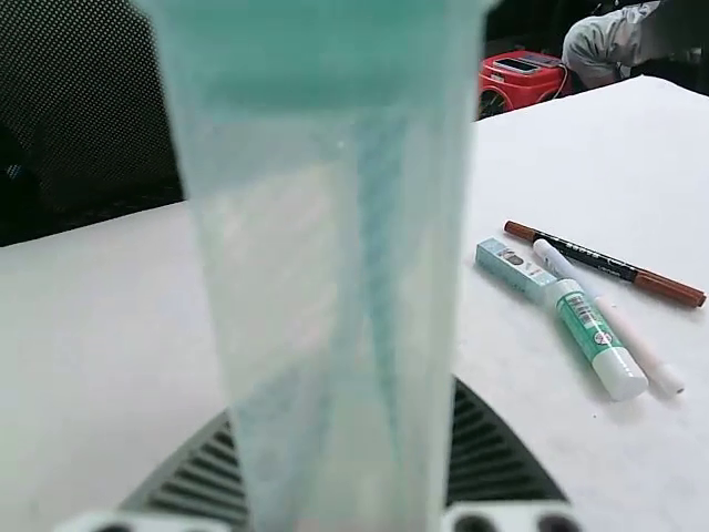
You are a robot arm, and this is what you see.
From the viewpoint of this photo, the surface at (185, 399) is 25.9 cm away.
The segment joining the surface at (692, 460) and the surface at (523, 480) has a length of 19.5 cm.
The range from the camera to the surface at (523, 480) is 9.8 cm.
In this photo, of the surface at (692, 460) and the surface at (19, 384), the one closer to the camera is the surface at (692, 460).
